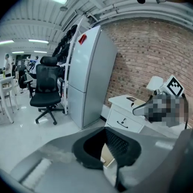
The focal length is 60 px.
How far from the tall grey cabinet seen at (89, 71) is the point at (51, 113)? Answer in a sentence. As the crow flies, the point at (51, 113) to the tall grey cabinet seen at (89, 71) is 104.5 centimetres.
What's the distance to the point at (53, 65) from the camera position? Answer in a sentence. Along the camera's viewing axis, the point at (53, 65) is 95.7 centimetres out.
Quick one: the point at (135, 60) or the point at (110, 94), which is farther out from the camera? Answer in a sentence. In terms of distance to the camera, between the point at (110, 94) and the point at (135, 60) the larger belongs to the point at (110, 94).
